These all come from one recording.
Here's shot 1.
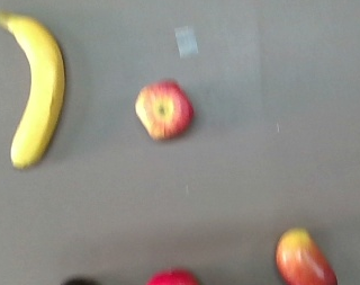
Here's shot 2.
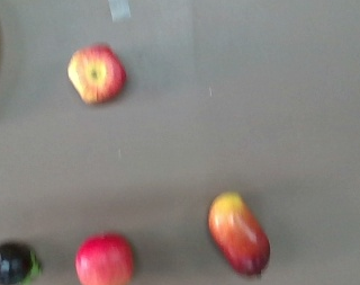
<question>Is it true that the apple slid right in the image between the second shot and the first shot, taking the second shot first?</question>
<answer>yes</answer>
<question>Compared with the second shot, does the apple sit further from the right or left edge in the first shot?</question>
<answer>left</answer>
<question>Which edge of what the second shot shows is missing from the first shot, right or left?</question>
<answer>right</answer>
